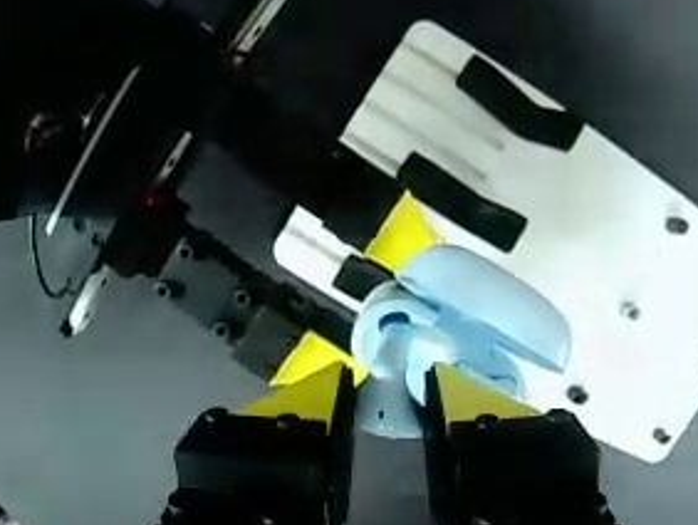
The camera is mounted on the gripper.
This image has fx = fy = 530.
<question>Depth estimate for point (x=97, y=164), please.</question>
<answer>Roughly 12.9 centimeters from the viewpoint.</answer>
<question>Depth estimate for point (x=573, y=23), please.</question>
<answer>Roughly 27.0 centimeters from the viewpoint.</answer>
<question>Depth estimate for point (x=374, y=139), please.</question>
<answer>Roughly 27.7 centimeters from the viewpoint.</answer>
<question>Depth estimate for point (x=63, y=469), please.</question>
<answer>Roughly 32.6 centimeters from the viewpoint.</answer>
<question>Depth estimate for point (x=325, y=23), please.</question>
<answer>Roughly 27.6 centimeters from the viewpoint.</answer>
